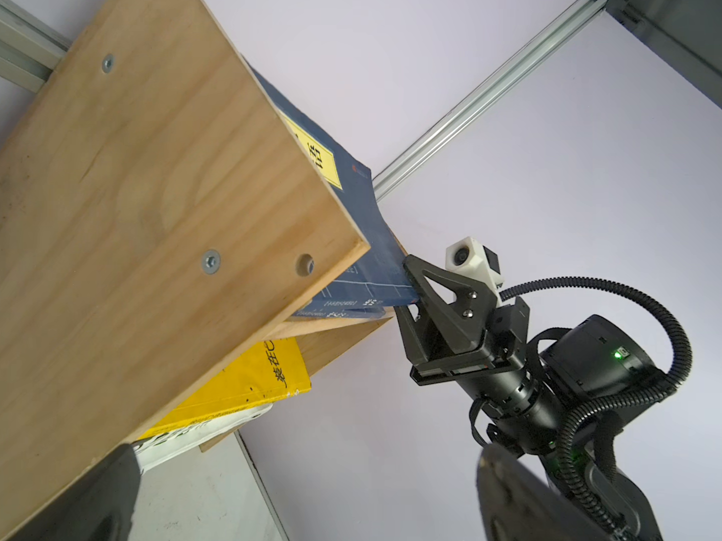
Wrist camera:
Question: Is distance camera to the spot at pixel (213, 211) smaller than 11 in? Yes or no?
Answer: Yes.

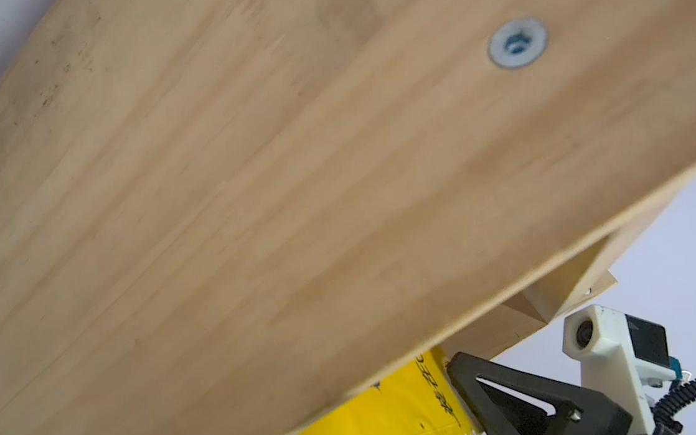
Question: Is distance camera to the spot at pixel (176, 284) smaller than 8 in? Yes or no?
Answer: Yes.

